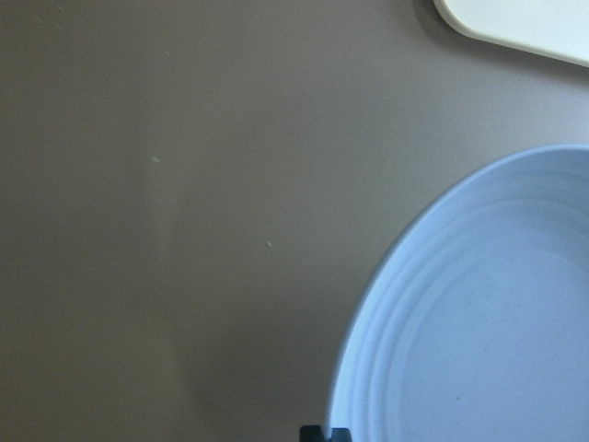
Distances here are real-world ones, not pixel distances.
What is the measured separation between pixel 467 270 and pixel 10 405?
0.208m

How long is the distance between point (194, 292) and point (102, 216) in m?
0.058

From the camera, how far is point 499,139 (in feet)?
0.947

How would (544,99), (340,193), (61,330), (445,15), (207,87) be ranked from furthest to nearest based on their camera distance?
(544,99), (445,15), (340,193), (207,87), (61,330)

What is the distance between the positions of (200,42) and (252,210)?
0.305 ft

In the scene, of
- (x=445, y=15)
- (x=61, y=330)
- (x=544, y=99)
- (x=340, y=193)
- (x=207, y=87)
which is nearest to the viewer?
(x=61, y=330)

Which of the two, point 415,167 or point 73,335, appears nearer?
point 73,335

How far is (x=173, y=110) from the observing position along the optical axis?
221mm

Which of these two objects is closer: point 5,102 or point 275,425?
point 5,102

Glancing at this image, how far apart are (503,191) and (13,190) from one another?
0.213m

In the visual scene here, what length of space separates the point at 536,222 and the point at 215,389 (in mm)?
171

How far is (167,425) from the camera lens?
212mm

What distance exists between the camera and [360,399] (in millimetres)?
163

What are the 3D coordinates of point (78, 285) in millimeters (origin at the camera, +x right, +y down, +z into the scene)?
(-102, 29, 202)

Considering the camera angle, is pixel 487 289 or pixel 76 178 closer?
pixel 487 289

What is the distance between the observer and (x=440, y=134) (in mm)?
274

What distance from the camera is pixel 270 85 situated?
23.8cm

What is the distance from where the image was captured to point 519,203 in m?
0.174

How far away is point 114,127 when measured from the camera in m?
0.211

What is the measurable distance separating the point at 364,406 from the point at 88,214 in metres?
0.152

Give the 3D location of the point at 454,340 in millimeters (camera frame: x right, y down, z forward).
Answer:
(65, 47, 174)

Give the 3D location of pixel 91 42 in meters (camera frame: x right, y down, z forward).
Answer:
(-0.100, -0.089, 0.209)

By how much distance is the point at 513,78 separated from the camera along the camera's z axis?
29.5 centimetres
